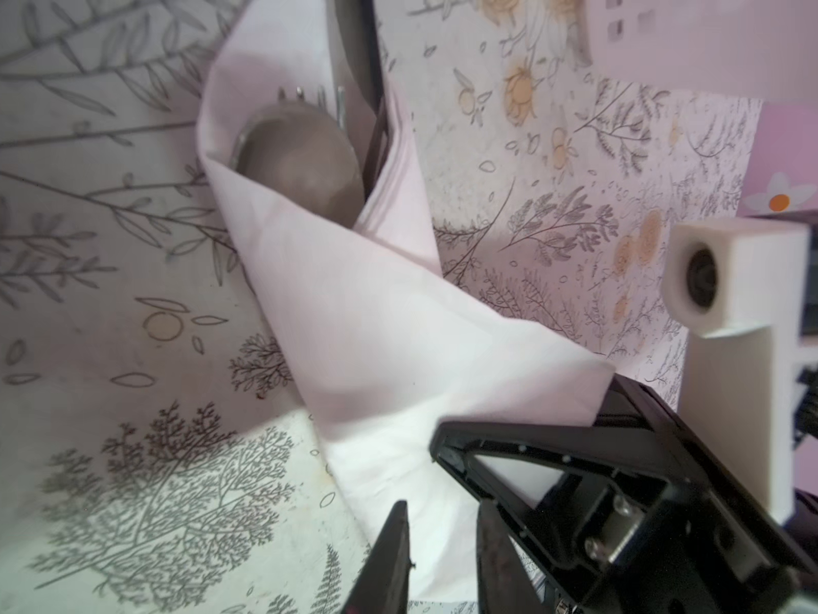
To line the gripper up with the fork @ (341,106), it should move 1 inch left and 4 inches up.
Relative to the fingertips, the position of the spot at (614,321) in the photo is higher.
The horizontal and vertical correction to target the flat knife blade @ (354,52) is 1 inch left and 4 inches up.
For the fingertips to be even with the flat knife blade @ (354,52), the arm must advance 2 inches.
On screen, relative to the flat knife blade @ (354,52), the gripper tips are lower.
